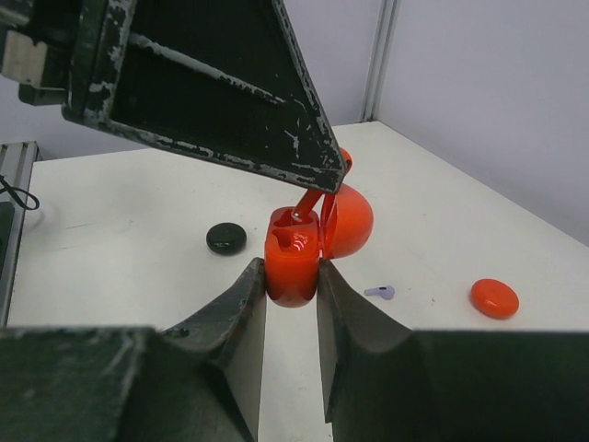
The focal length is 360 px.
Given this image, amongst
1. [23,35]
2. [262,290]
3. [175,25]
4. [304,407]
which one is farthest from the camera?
[304,407]

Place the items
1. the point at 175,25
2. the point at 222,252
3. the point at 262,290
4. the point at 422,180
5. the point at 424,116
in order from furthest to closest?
the point at 424,116 > the point at 422,180 > the point at 222,252 > the point at 262,290 > the point at 175,25

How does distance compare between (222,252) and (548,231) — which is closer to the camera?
(222,252)

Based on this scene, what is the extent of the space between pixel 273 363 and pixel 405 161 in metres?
0.496

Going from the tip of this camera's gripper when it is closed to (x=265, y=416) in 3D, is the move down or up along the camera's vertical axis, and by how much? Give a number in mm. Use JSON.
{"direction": "down", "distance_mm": 136}

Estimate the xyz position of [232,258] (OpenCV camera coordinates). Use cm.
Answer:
(-7.6, 4.2, 43.0)

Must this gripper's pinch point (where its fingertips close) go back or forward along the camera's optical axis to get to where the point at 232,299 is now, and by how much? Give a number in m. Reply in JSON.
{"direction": "back", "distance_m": 0.052}

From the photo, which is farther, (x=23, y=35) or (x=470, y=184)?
(x=470, y=184)

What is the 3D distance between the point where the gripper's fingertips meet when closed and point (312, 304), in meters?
0.244

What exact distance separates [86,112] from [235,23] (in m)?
0.046

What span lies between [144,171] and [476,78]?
0.594 meters

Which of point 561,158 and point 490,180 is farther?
point 490,180

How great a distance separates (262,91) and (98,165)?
572mm

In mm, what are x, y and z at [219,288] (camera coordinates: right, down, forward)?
(-83, 71, 389)

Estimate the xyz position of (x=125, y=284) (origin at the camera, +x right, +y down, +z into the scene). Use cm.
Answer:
(-18.3, 6.6, 38.3)

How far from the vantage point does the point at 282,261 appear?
123 millimetres

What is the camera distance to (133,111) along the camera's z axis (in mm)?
96

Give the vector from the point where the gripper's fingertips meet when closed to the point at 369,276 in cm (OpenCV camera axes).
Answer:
(8.8, 4.5, 27.4)

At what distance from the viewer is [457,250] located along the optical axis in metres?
0.477

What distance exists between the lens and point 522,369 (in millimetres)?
32

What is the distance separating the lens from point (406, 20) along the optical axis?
74.5 centimetres

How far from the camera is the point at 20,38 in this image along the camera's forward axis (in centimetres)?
7.1

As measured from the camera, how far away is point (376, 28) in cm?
79.6

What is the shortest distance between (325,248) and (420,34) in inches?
29.63

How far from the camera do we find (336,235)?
121mm

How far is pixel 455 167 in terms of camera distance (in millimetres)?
712
